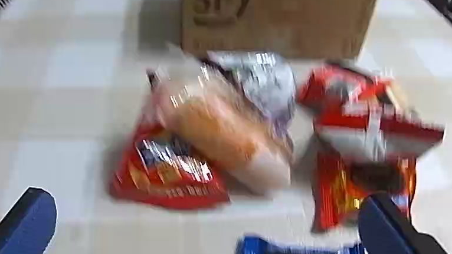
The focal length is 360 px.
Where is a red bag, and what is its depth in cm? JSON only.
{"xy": [164, 175], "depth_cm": 28.2}
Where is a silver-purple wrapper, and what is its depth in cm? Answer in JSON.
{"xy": [264, 83], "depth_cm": 29.8}
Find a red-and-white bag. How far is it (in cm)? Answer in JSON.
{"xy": [370, 119], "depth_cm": 27.1}
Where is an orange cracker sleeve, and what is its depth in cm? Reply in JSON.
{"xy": [229, 137], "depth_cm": 26.7}
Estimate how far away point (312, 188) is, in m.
0.313
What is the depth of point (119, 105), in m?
0.397
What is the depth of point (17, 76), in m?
0.429
